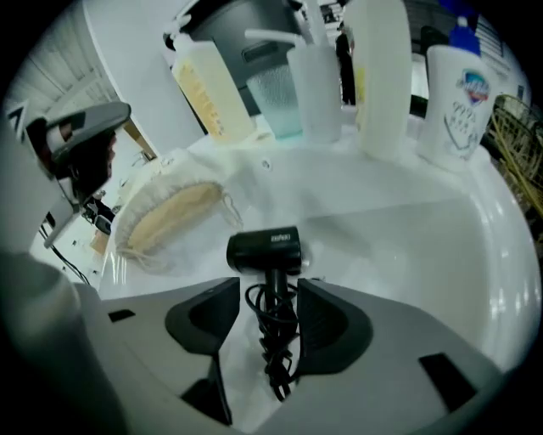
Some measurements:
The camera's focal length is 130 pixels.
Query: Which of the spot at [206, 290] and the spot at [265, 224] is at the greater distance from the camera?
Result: The spot at [265, 224]
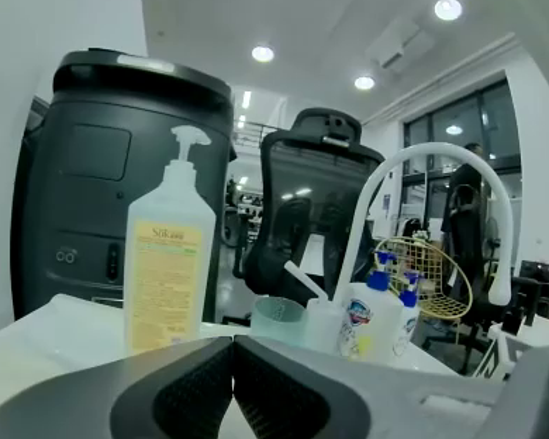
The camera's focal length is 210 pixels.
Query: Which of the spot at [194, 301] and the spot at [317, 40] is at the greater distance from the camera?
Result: The spot at [317, 40]
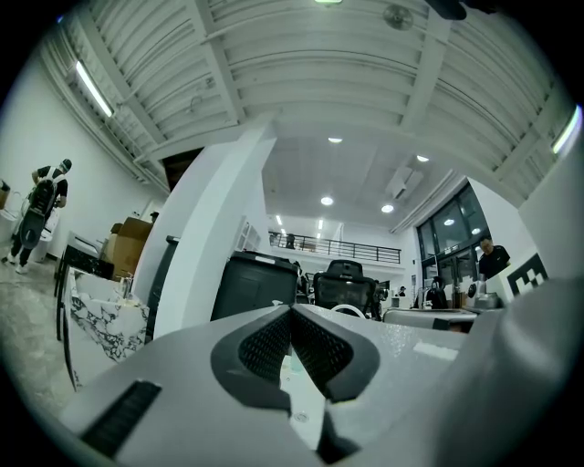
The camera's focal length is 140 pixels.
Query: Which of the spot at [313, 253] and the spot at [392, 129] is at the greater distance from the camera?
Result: The spot at [313, 253]
